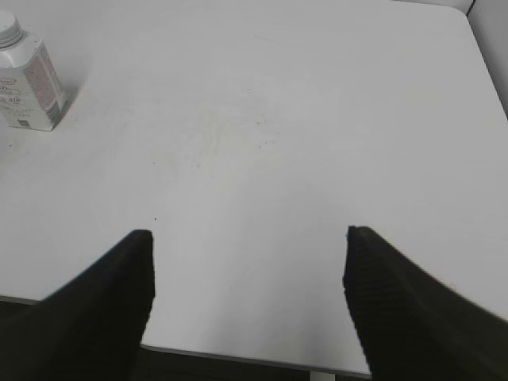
In which lateral direction, left or right, does the bottle sit relative to the gripper?
Answer: left
Along the gripper's pointing direction, how far is the fingertip plane from the bottle? Measure in m. A rough figure will do.
Answer: 0.28
